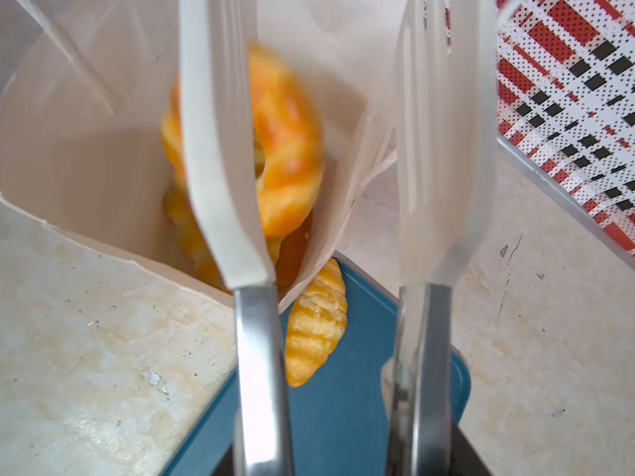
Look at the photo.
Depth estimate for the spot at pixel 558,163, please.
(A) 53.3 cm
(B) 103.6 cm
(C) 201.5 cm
(A)
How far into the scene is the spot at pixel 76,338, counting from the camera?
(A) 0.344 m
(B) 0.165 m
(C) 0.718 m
(A)
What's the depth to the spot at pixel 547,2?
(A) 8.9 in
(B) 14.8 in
(B)
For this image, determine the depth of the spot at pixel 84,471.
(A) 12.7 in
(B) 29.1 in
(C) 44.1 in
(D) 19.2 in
(A)
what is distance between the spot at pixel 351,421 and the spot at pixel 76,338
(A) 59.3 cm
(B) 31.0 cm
(B)
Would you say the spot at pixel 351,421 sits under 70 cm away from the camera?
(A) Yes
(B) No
(A)
